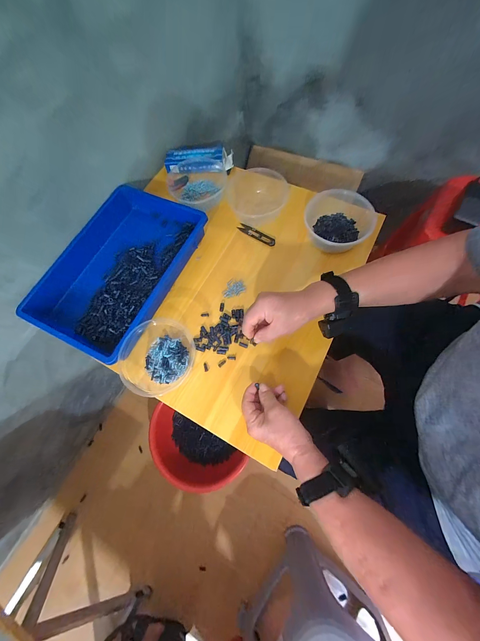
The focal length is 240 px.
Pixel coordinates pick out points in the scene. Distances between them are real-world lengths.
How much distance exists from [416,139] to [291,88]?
0.414 meters

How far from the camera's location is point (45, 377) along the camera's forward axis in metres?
0.632

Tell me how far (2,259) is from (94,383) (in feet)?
1.495

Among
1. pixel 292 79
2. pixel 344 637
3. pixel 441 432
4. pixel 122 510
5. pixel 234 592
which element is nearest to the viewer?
pixel 441 432

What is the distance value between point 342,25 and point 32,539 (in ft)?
5.665

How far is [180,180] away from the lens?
0.604 meters

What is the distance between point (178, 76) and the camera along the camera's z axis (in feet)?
1.958

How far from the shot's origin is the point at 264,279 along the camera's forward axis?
52.6 cm

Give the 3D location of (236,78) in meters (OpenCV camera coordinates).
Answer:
(-0.010, -0.647, 0.634)

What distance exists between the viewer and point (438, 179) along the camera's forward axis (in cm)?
76.7

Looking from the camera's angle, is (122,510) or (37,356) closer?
(37,356)

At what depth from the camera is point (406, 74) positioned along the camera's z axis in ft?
1.959

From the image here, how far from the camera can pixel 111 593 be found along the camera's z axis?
75.5cm

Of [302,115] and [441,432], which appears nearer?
[441,432]

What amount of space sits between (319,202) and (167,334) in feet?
1.471

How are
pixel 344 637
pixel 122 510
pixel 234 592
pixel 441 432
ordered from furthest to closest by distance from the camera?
1. pixel 122 510
2. pixel 234 592
3. pixel 344 637
4. pixel 441 432

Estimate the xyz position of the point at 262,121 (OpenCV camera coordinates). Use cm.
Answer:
(7.6, -68.4, 81.5)

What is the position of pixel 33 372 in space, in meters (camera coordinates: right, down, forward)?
(-0.516, 0.130, 0.594)

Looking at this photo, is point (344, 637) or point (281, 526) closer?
point (344, 637)

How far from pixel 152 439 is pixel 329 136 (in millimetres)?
1195

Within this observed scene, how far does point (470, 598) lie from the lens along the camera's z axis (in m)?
0.213

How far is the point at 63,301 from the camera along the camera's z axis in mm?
502

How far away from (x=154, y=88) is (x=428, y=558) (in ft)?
3.510
